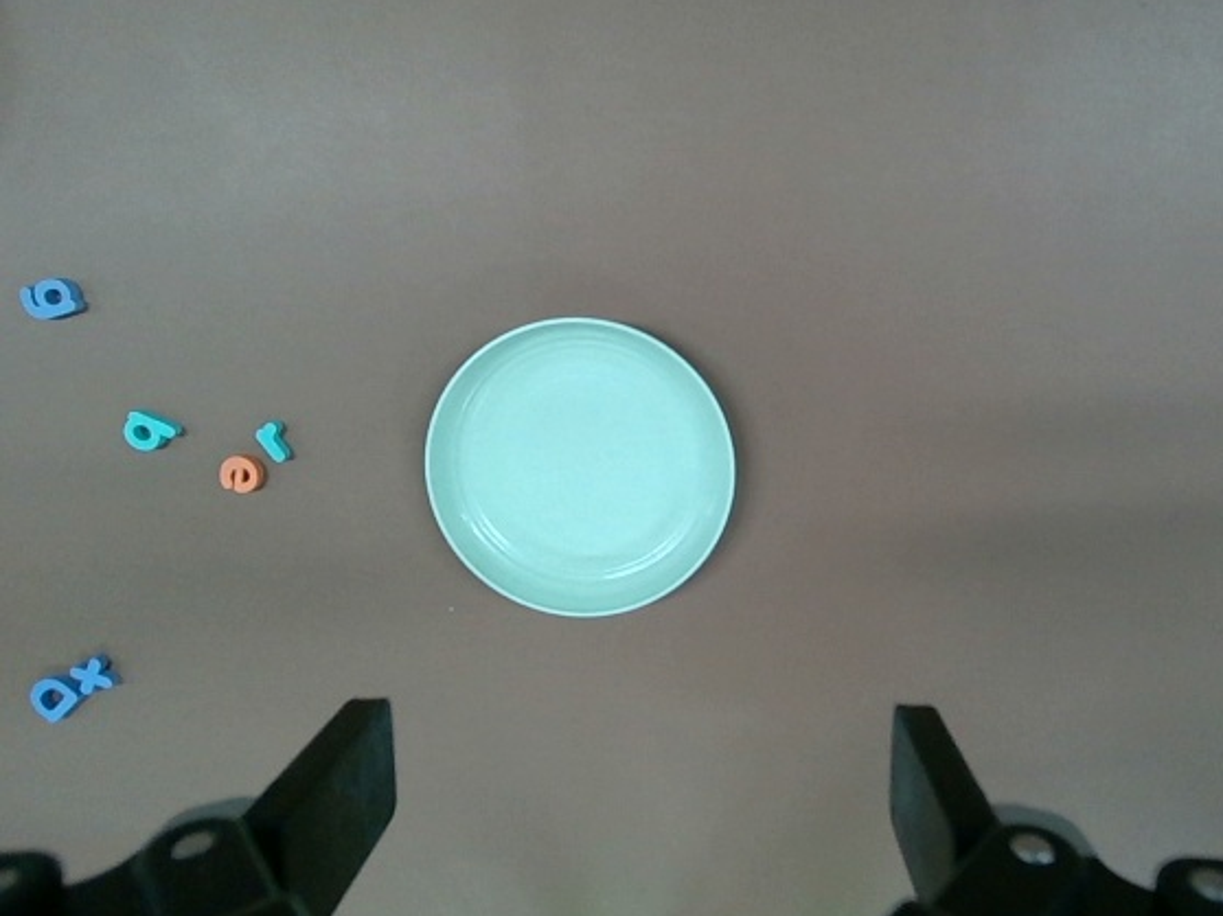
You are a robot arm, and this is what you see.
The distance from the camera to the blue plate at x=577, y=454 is 22.1 in.
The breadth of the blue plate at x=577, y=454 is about 7.8 in.
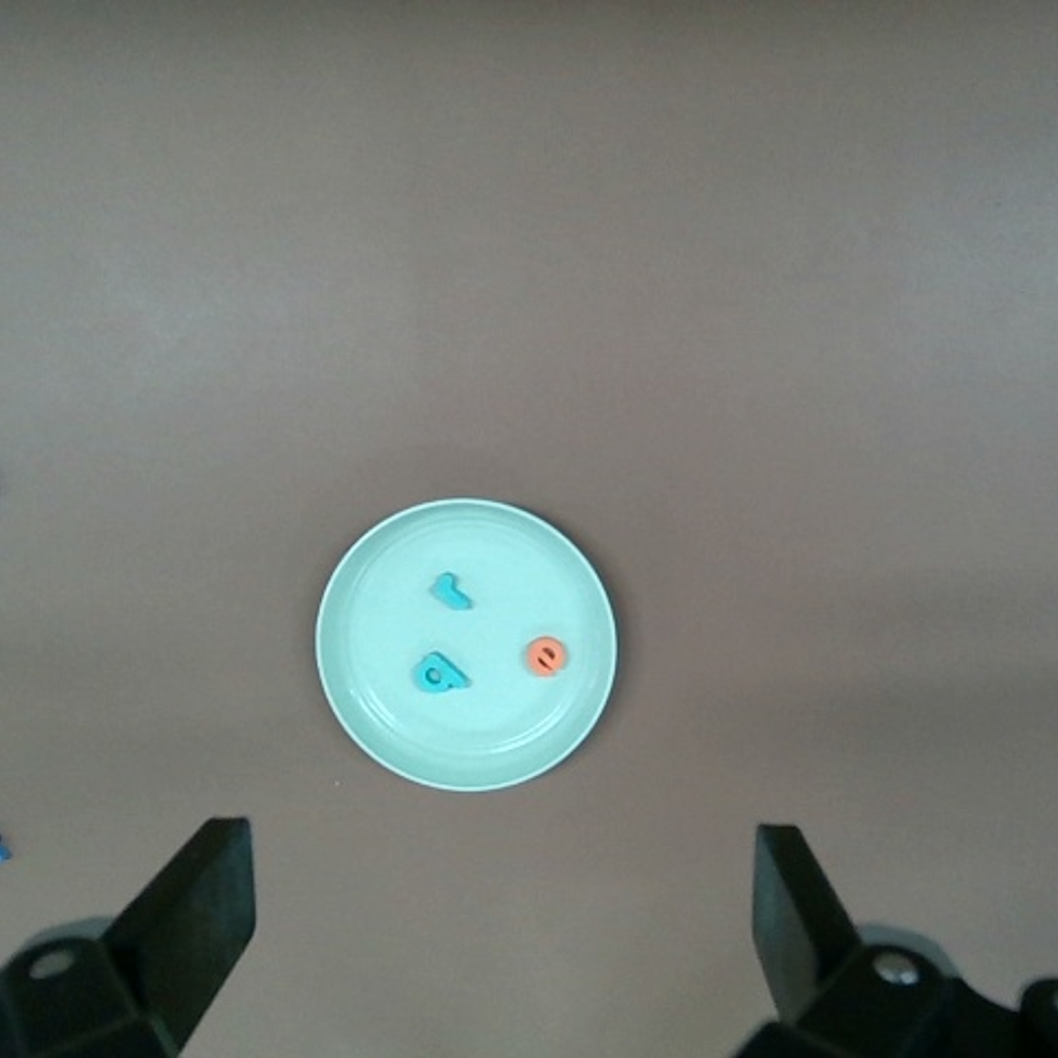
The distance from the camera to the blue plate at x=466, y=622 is 22.9 in.
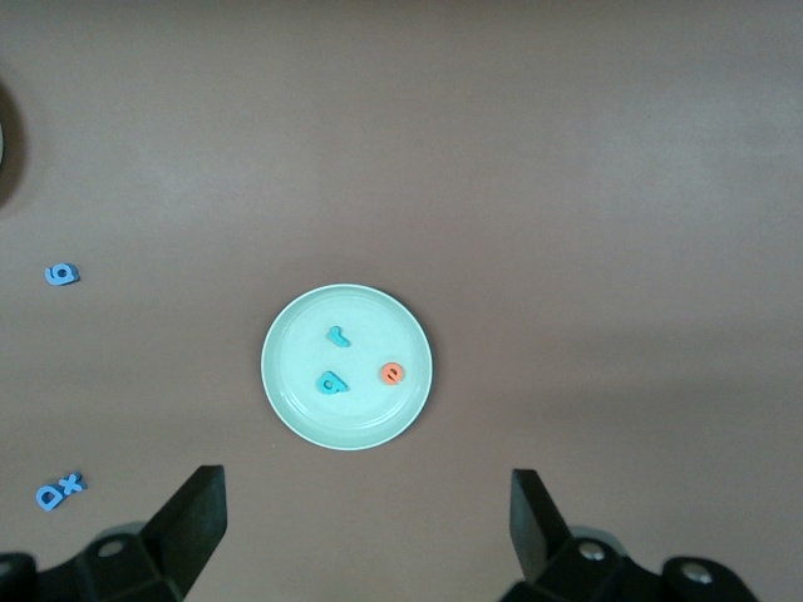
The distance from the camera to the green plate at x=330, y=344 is 22.8 in.
